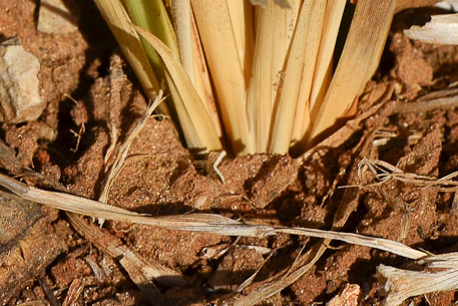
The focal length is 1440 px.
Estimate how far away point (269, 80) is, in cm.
23.8
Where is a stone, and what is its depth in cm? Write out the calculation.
Location: (13, 80)
Edges: (0, 39), (27, 120)
Size in the image = √((27 − 0)² + (120 − 39)²) = 85 px
Real size ≈ 1.5 cm
Depth = focal length × real size / size in the image = 1440 × 1.5 / 85 = 25.4 cm
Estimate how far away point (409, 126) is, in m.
0.26
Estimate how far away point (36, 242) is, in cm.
23.6
